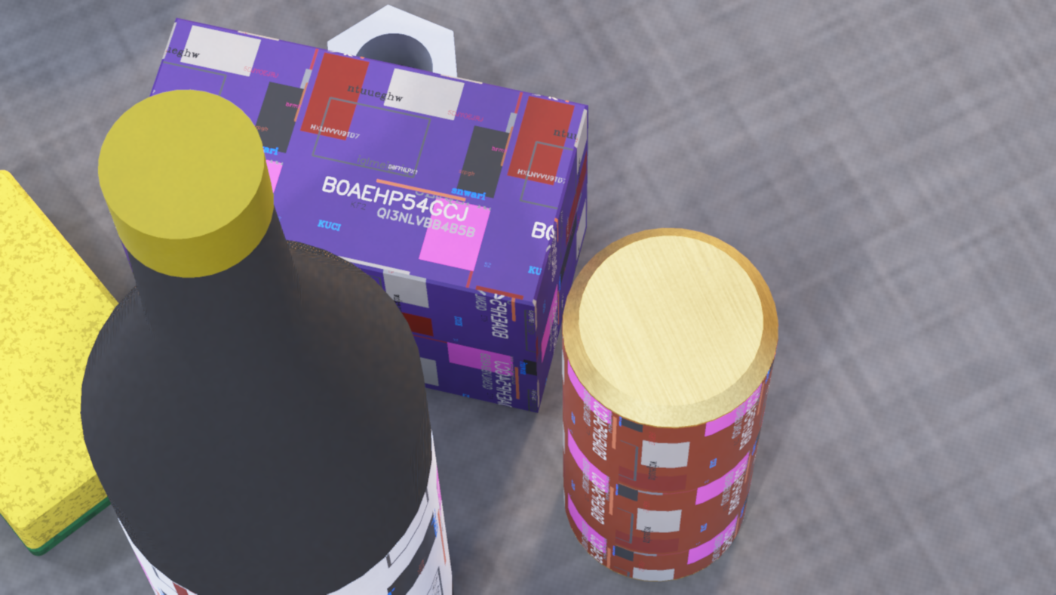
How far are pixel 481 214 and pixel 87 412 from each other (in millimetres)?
169

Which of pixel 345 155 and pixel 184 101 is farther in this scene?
pixel 345 155

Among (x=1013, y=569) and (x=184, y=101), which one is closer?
(x=184, y=101)

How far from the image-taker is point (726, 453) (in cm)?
66.4

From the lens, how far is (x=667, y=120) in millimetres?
812

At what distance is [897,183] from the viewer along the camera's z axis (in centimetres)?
80.2

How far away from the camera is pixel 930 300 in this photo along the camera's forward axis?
0.787 m

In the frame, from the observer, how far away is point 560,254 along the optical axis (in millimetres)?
735

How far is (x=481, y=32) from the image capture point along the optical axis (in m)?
0.825

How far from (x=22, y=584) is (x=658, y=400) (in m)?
0.224

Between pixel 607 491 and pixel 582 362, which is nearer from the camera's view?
pixel 582 362

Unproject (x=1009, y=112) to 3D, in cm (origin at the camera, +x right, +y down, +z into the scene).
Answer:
(14.9, -5.7, 81.1)

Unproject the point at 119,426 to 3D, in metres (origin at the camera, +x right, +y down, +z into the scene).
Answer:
(-0.086, 0.027, 0.554)

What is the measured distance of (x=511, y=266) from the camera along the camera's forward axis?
70.4 cm

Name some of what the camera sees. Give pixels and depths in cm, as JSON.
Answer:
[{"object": "can", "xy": [664, 399], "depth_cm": 63.2}, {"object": "bottle", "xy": [252, 382], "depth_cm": 52.8}]

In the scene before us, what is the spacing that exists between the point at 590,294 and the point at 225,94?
0.140 metres

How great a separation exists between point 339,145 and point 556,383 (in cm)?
10.8

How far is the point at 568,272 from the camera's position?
0.771m
